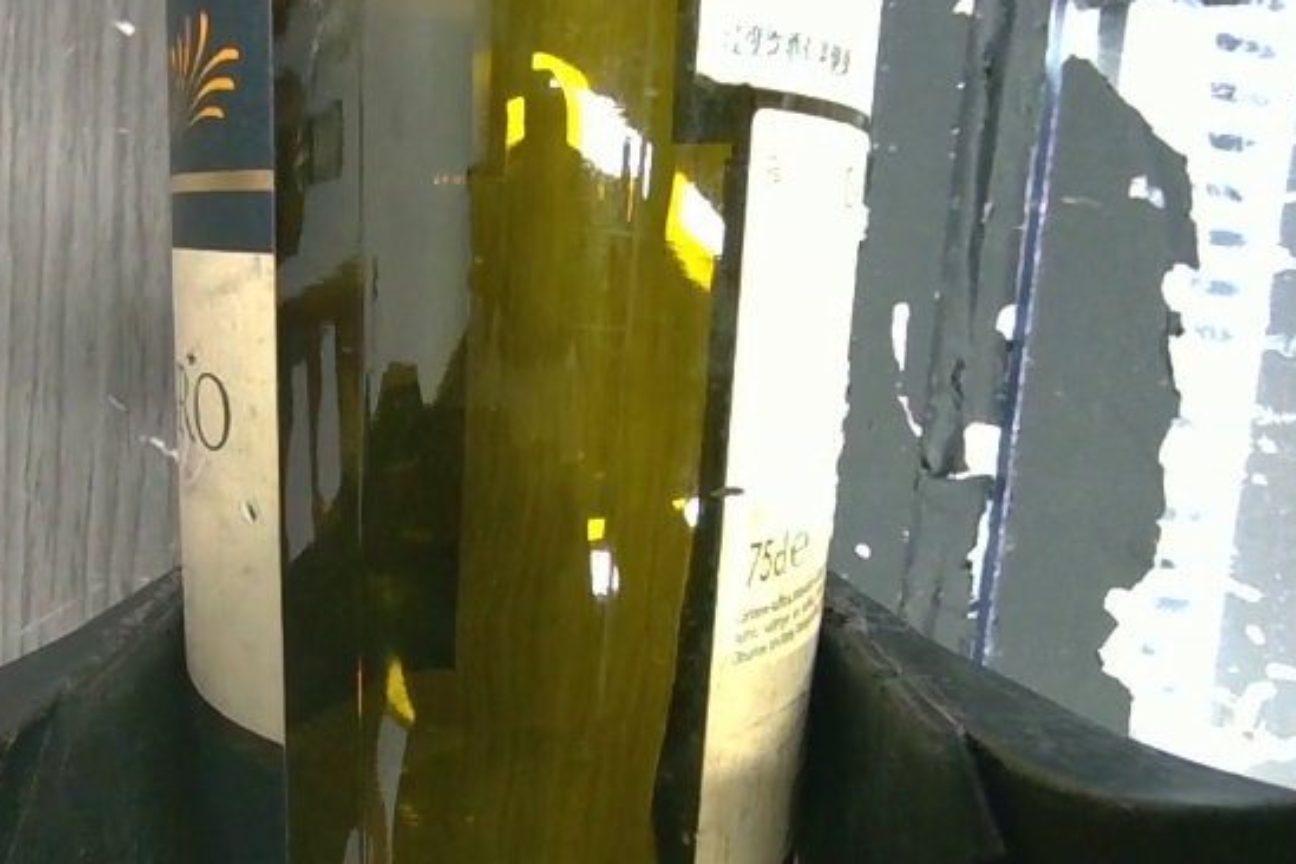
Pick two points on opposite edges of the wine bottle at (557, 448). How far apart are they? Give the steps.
True size ~ 6.4 cm
Endpoints: (182, 448), (839, 448)
Size in pixels = 839 - 182 = 657 px
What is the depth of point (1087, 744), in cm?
8.0
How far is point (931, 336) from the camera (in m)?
0.227
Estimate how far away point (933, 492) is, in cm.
23.0
